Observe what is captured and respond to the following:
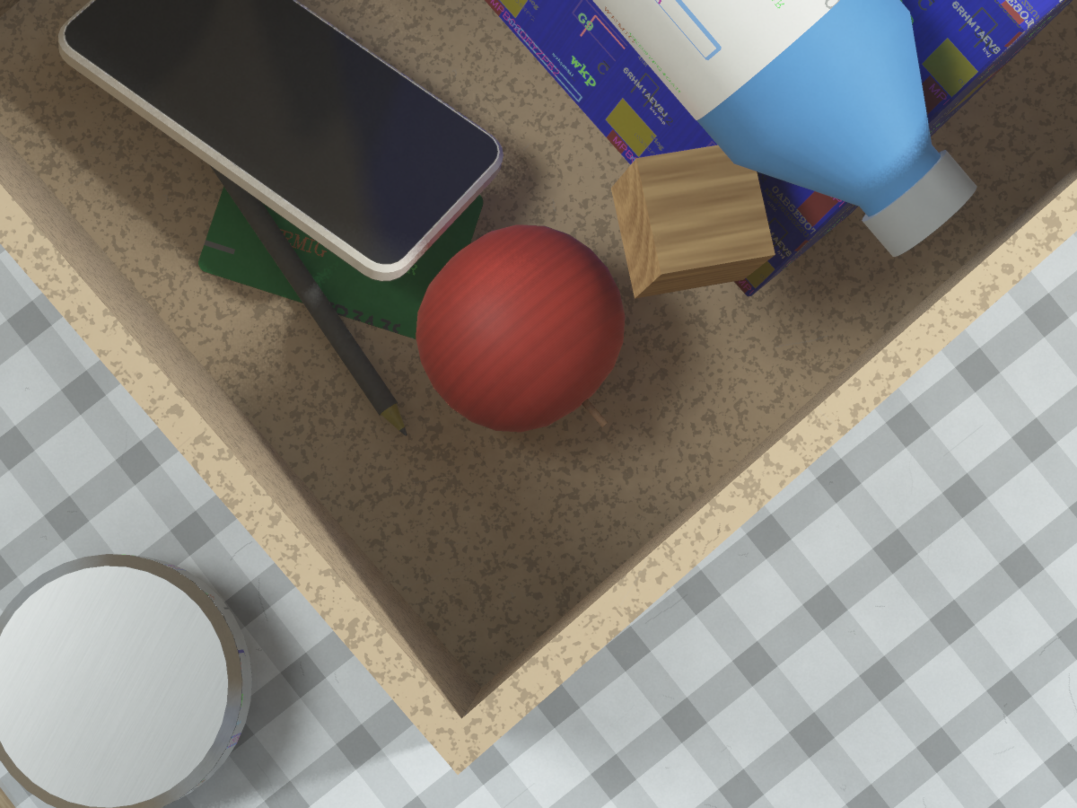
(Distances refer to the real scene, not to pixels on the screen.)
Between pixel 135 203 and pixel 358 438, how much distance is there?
0.111m

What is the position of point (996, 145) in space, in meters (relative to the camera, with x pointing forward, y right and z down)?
(0.797, 0.156, -0.088)

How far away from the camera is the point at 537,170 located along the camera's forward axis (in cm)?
79.6

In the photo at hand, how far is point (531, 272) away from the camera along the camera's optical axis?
0.727m

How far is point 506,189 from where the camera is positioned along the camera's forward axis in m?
0.795

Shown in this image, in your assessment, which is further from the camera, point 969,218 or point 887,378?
point 969,218

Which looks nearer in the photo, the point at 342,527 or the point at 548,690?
the point at 548,690

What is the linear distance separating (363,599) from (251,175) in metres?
0.211

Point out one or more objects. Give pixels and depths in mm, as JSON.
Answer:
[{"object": "can", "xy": [119, 683], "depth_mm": 748}, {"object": "phone", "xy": [293, 118], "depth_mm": 764}]

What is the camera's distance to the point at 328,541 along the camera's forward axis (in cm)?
64.5

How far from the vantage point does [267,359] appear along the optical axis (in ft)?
2.591

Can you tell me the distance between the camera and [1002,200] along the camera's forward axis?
2.609ft

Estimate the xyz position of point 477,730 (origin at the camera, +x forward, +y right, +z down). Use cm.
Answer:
(56.4, -1.5, 7.9)

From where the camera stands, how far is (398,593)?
0.771 meters

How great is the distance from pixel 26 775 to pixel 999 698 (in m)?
0.321

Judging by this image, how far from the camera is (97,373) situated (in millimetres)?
792

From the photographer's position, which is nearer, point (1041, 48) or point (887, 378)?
point (887, 378)

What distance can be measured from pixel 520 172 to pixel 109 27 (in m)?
0.145
